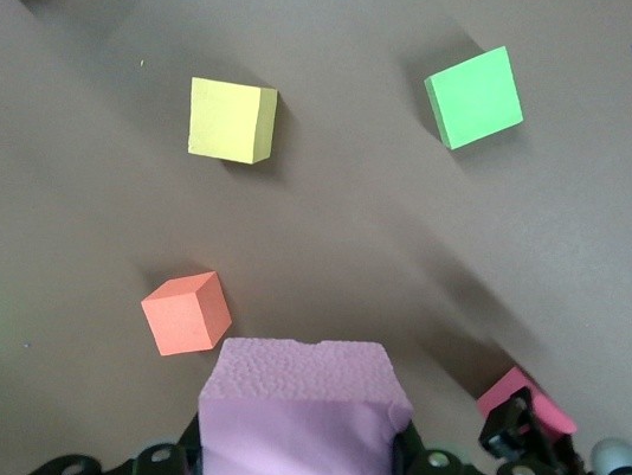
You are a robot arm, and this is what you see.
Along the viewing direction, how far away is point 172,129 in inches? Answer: 18.5 inches
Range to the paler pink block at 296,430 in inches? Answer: 4.9 inches
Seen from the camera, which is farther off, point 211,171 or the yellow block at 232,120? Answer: point 211,171
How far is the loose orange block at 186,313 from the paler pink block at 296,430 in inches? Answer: 13.8 inches
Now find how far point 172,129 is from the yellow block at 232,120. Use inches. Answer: 4.1 inches
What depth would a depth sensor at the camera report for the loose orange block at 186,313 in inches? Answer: 17.8 inches
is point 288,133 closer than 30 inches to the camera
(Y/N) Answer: Y
